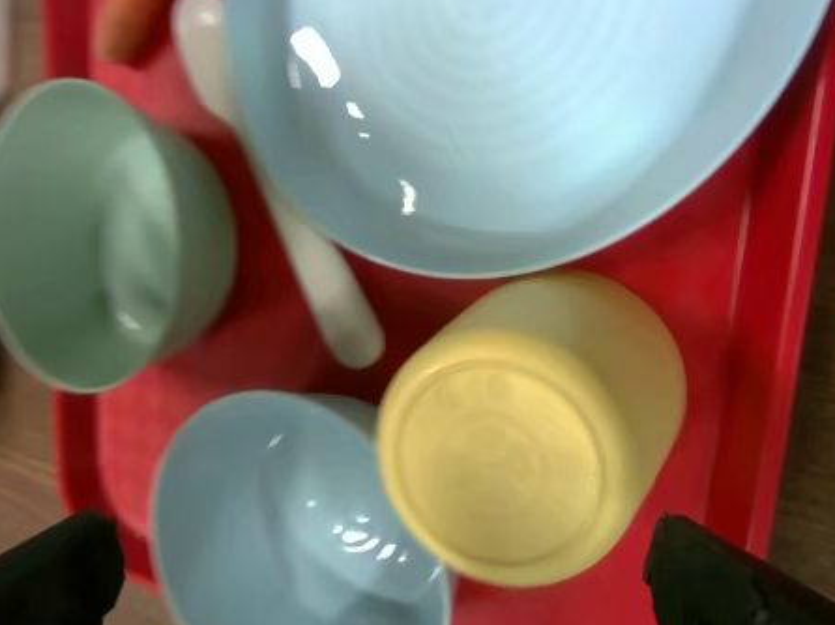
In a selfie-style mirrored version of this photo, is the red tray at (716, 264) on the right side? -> No
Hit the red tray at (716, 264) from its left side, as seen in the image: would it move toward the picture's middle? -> No
